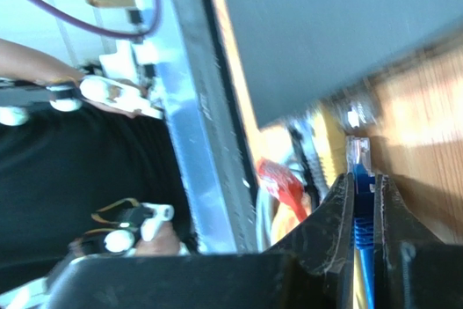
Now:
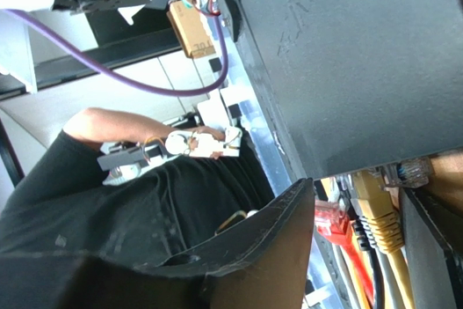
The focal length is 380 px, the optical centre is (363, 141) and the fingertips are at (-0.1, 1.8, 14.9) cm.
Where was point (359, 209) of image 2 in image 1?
[313, 151]
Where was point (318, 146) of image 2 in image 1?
[282, 83]
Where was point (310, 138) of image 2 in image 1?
[272, 75]
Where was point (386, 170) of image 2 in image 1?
[341, 113]
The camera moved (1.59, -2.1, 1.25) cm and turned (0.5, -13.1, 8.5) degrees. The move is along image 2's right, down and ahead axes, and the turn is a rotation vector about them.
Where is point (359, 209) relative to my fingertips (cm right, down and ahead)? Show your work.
Match in image 1: (313, 151)
Lens distortion: small
Without the rotation = (313, 151) rotated by (-0.5, 13.1, -8.5) degrees = (402, 155)
Disparity in y = 155 - 209 = -54 px
Pixels from centre = 155 - 141 = 14 px
Depth = (focal length × move down - pixels from centre × move ahead) / disparity = (380 × (-2.1) - 14 × 1.25) / (-54) = (-798 - 17.5) / (-54) = -815.5 / (-54) = 15.1 cm
Right of the camera = (x - centre x) × depth / focal length = (359 - 363) × 15.1 / 380 = -0.2 cm
Down from the camera = (y - centre y) × depth / focal length = (209 - 141) × 15.1 / 380 = 2.7 cm
Offset = (right, down, depth) - fingertips = (-0.2, 2.7, 15.1) - (-0.1, 1.8, 14.9) = (-0.1, 0.9, 0.2) cm
Would closing now pinch that exact spot? yes
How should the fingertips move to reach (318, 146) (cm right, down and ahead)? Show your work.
Match in image 1: (282, 83)
Lens distortion: small
Without the rotation = (282, 83) rotated by (-0.5, 13.1, -8.5) degrees = (363, 94)
Disparity in y = 94 - 146 = -52 px
Pixels from centre = 94 - 141 = -47 px
Depth = (focal length × move down - pixels from centre × move ahead) / disparity = (380 × (-2.1) - (-47) × 1.25) / (-52) = (-798 - (-58.75)) / (-52) = -739.25 / (-52) = 14.2 cm
Right of the camera = (x - centre x) × depth / focal length = (318 - 363) × 14.2 / 380 = -1.7 cm
Down from the camera = (y - centre y) × depth / focal length = (146 - 141) × 14.2 / 380 = 0.2 cm
Offset = (right, down, depth) - fingertips = (-1.7, 0.2, 14.2) - (-0.1, 1.8, 14.9) = (-1.6, -1.6, -0.7) cm
Would closing now pinch that exact spot? maybe
